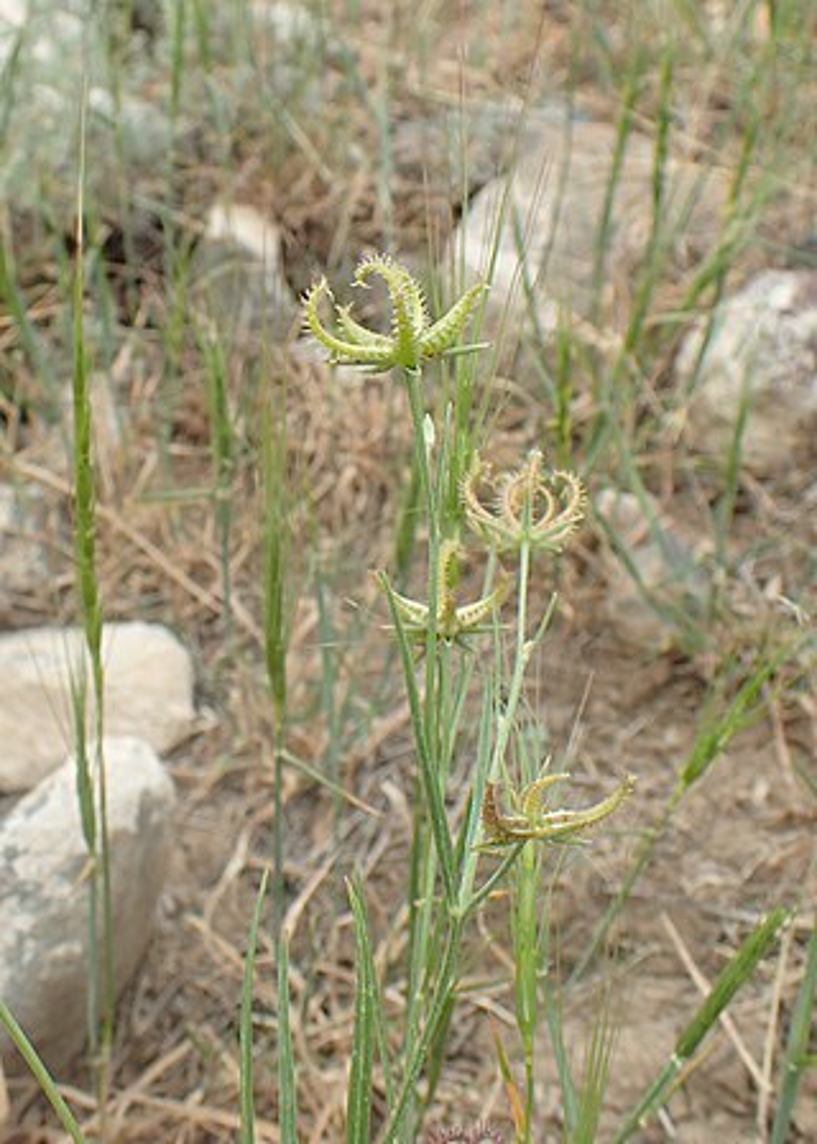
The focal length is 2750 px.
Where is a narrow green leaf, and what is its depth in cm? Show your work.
Location: (425, 754)
Edges: (381, 573), (453, 902)
Size in pixels = √((453 − 381)² + (902 − 573)²) = 337 px
Physical size ≈ 4.1 cm
Distance from the camera = focal length × physical size ÷ size in pixels = 2750 × 4.1 ÷ 337 = 33.5 cm
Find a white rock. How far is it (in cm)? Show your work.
Location: (578, 218)
Edges: (450, 261), (726, 180)
Size in pixels = √((726 − 450)² + (261 − 180)²) = 288 px
Physical size ≈ 7.7 cm
Distance from the camera = focal length × physical size ÷ size in pixels = 2750 × 7.7 ÷ 288 = 73.5 cm
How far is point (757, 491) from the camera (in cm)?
66.2
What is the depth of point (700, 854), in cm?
57.0
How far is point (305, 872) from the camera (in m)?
0.566
